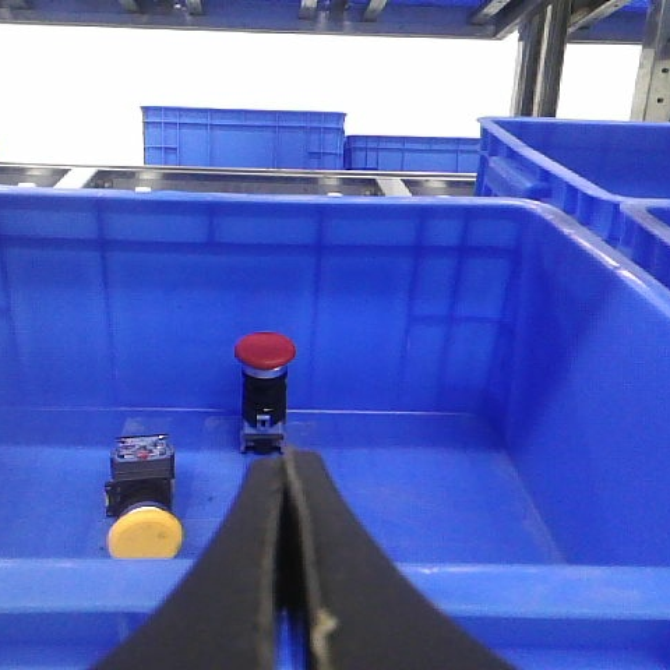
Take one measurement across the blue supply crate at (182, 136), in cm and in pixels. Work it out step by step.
True size ≈ 43.6 cm
Edge pixels: (144, 135), (343, 141)
Size in the image = sqrt((343 - 144)^2 + (141 - 135)^2) = 199 px
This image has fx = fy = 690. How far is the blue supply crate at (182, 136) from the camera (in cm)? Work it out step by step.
Distance from the camera = focal length * true size / size in the image = 690 * 43.6 / 199 = 151.2 cm
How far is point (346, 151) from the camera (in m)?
1.888
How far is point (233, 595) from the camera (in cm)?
7.4
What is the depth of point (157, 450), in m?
0.412
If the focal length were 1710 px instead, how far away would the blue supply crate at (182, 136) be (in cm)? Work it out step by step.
Distance from the camera = focal length * true size / size in the image = 1710 * 43.6 / 199 = 374.7 cm
